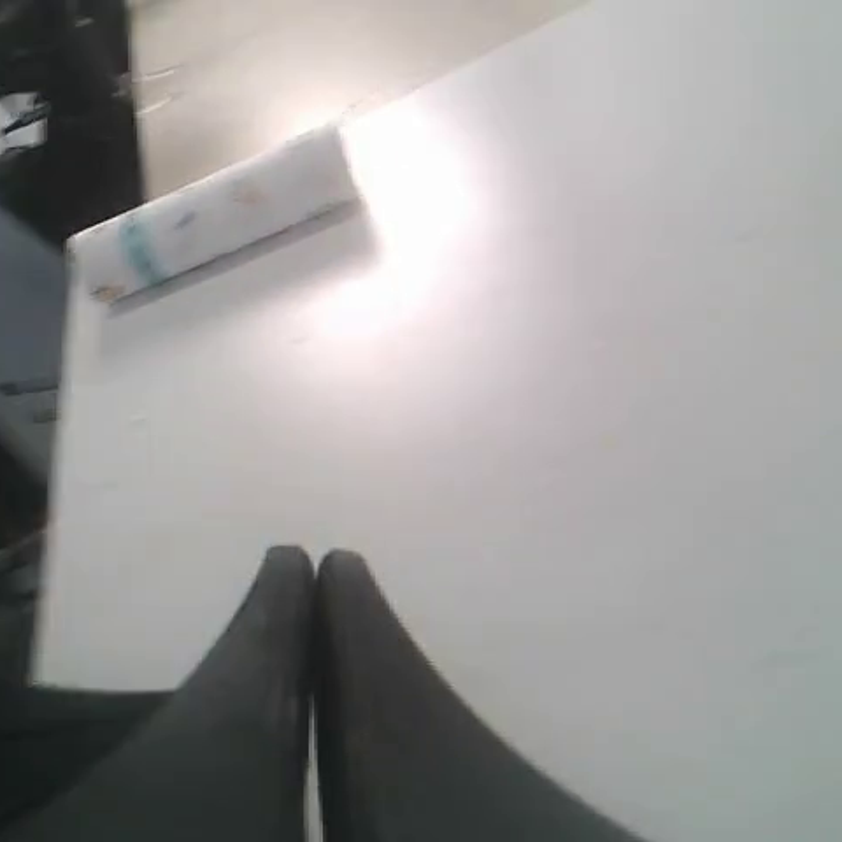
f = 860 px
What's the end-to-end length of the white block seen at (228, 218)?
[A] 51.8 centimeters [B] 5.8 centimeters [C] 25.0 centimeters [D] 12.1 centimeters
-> C
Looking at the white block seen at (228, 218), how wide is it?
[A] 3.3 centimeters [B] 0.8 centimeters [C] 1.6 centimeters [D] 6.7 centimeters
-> D
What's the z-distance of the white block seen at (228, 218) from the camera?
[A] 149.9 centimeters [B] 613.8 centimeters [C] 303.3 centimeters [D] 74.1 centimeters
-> D
